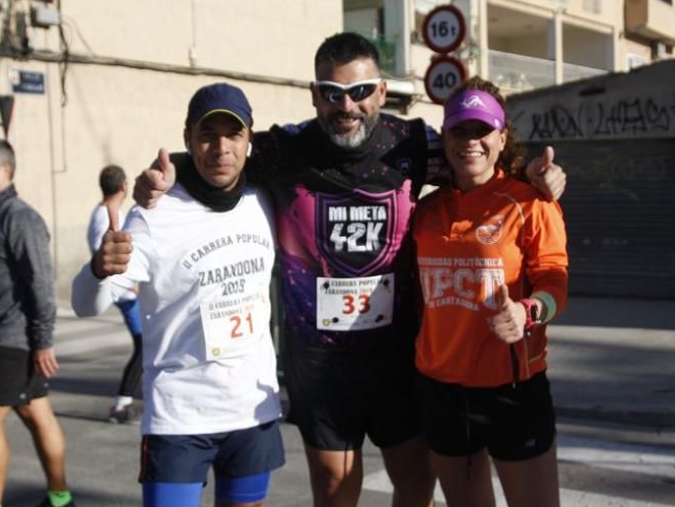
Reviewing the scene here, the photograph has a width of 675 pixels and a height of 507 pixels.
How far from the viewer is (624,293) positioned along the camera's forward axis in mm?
13305

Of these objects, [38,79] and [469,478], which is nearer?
[469,478]

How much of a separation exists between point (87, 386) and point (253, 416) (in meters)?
5.92

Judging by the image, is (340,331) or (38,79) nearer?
(340,331)

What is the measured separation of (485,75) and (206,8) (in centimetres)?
1117

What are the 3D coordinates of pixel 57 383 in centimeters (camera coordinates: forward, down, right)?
(892, 121, -261)

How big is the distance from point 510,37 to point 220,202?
32753 mm

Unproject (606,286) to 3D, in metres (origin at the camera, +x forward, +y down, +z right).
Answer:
(13.49, 0.45, 3.76)

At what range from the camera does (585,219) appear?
1355 cm

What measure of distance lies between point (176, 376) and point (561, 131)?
11372 mm

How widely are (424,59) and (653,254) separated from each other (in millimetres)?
13503

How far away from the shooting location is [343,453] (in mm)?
3390

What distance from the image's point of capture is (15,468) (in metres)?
6.14

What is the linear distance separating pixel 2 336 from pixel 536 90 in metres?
10.6

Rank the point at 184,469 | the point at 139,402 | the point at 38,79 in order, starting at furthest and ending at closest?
1. the point at 38,79
2. the point at 139,402
3. the point at 184,469

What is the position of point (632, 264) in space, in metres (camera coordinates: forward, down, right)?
(13.21, 0.15, 4.05)

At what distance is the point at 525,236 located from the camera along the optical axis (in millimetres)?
3159

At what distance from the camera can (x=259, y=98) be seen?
19.9m

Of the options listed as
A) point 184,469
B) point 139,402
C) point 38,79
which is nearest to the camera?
point 184,469

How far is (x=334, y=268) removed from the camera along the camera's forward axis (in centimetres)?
332

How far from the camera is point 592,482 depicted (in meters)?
5.65

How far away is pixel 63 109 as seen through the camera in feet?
53.1
